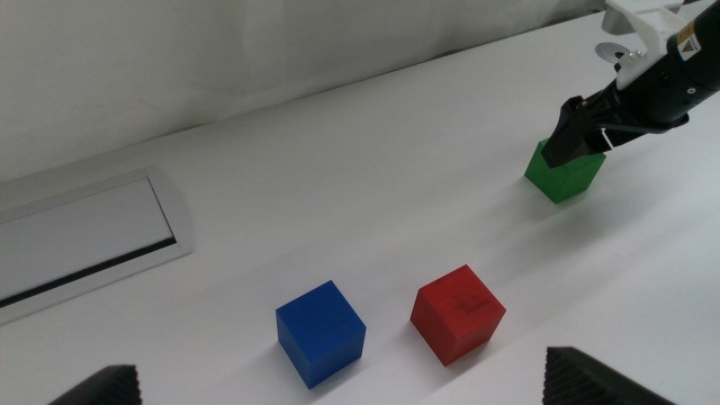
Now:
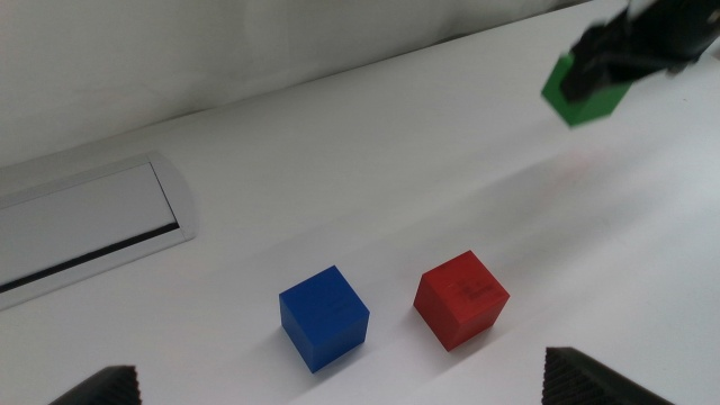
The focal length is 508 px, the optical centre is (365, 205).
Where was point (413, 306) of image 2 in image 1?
[410, 321]
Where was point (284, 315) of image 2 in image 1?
[280, 331]
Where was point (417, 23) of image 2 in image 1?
[413, 38]
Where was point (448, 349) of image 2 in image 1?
[445, 364]
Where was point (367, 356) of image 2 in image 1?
[364, 371]
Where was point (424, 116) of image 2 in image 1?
[420, 130]
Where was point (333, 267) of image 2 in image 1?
[330, 282]
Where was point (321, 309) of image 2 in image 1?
[317, 325]
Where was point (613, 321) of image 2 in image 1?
[609, 335]
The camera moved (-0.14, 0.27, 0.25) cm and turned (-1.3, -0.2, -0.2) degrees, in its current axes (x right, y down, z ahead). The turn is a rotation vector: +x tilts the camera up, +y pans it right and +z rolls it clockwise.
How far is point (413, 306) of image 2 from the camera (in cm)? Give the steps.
Match in image 1: (410, 321)
Lens distortion: small
Corrected for the turn = (410, 321) rotated by (1.3, 0.2, 0.2) degrees = (411, 309)
Shift in y = 309 - 306 = 3 px, too small to triangulate
Depth by eye ≈ 42.1 cm
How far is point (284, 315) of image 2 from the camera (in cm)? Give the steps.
Match in image 1: (280, 331)
Lens distortion: small
Corrected for the turn = (280, 331) rotated by (1.3, 0.2, 0.2) degrees = (282, 318)
Shift in y = 318 - 315 = 3 px, too small to triangulate
Depth by eye ≈ 38.5 cm
